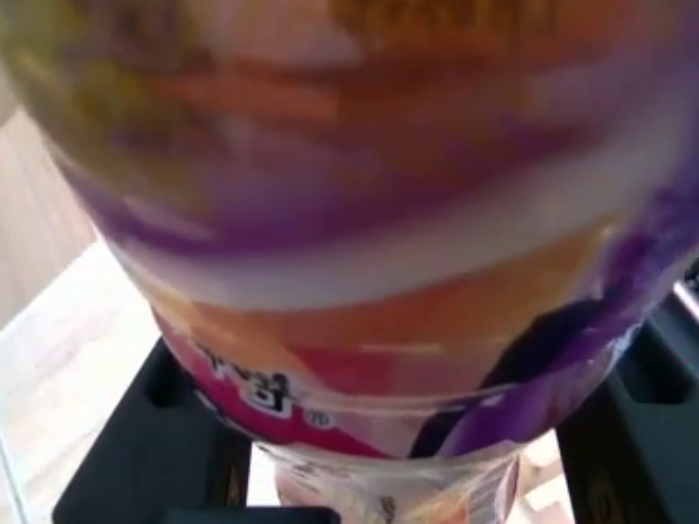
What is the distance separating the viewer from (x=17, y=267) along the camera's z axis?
1200mm

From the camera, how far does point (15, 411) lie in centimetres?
37.1

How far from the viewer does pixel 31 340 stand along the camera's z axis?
0.369 meters

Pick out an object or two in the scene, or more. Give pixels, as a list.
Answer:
- bottle [393,159]

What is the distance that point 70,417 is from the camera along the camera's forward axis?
347 mm

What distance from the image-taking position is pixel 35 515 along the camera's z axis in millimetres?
355

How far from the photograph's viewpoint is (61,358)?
355mm

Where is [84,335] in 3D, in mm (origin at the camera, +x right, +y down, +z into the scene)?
(-152, 42, 346)

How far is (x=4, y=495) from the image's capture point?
1.214ft

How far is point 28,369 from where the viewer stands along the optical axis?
14.48 inches

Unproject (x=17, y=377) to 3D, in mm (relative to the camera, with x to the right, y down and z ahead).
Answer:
(-206, 71, 373)
